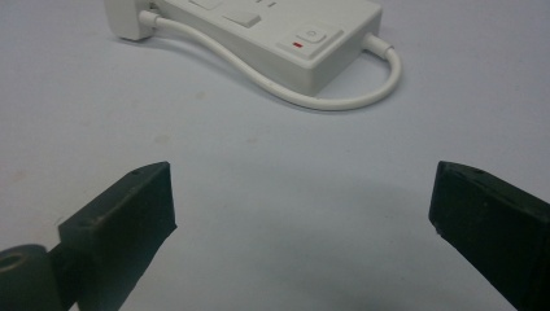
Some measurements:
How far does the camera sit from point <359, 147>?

about 0.161 m

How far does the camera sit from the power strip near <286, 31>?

about 0.190 m

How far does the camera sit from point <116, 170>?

about 0.167 m

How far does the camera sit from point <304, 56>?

about 0.172 m

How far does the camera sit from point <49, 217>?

about 0.153 m

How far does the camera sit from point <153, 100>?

about 0.200 m

